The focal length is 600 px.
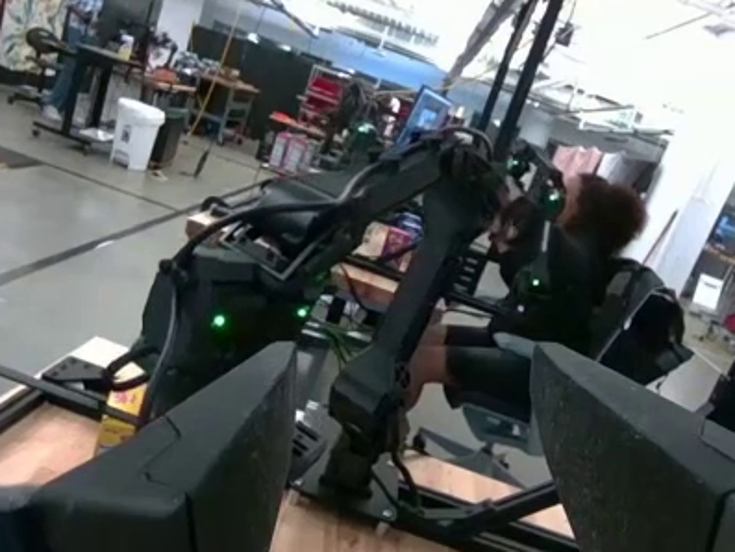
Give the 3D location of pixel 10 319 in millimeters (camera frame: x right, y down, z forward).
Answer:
(-1496, 182, 2497)

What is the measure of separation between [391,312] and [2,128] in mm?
5838

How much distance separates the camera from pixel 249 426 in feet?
0.24

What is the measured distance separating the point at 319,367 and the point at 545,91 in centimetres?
349.4

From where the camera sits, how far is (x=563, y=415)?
0.303 ft

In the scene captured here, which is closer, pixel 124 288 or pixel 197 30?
pixel 124 288

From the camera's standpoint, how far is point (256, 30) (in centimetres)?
533.5

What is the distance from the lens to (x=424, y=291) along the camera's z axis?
65.4cm

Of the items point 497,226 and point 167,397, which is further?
point 497,226

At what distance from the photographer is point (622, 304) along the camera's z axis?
1792mm

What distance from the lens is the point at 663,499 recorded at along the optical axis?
0.07 metres

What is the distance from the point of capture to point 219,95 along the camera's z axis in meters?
5.62

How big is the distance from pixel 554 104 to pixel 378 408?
492.1cm

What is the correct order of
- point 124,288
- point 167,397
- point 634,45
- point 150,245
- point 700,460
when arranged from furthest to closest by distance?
1. point 634,45
2. point 150,245
3. point 124,288
4. point 167,397
5. point 700,460

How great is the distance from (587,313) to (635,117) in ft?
12.21

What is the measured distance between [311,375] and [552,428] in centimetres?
262.4

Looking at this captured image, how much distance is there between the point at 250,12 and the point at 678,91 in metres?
3.66

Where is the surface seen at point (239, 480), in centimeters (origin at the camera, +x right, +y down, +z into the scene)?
(-1.5, 2.4, 7.1)

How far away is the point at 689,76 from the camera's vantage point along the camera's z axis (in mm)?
4614

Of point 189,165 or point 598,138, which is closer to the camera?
point 598,138

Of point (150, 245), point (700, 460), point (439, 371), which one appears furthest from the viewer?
point (150, 245)

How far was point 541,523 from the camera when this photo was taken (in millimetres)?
779

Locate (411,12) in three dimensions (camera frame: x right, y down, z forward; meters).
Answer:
(0.378, -2.244, 5.049)
